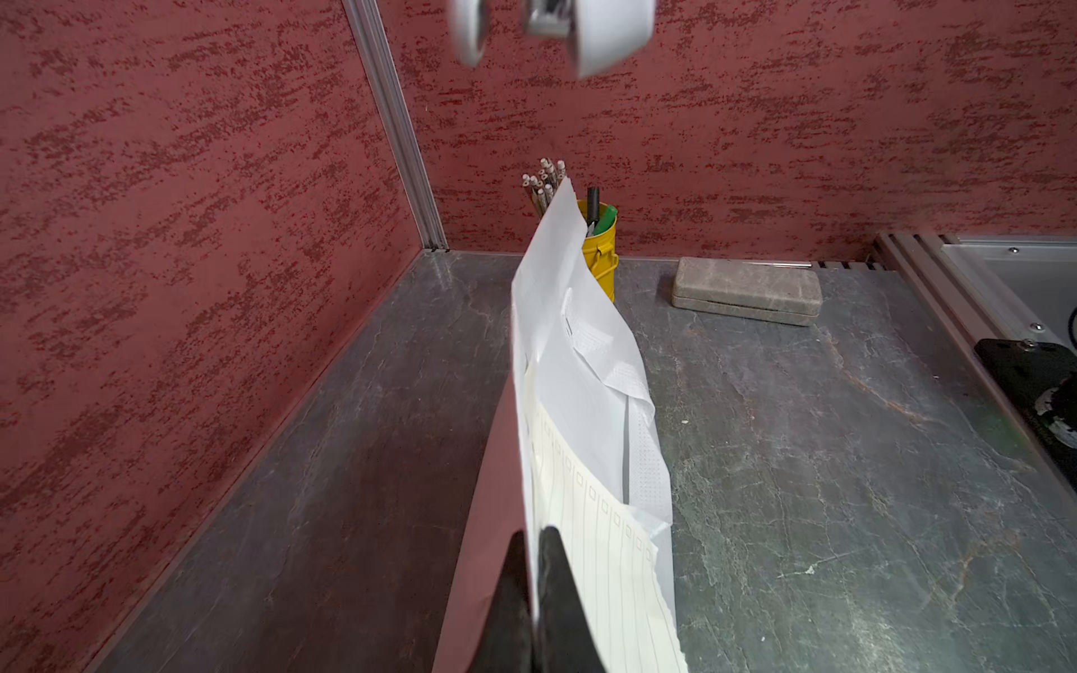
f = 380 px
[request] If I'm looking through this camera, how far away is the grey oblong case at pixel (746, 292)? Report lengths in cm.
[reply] About 45.8 centimetres.
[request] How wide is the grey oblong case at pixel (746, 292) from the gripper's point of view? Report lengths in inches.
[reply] About 2.9 inches.
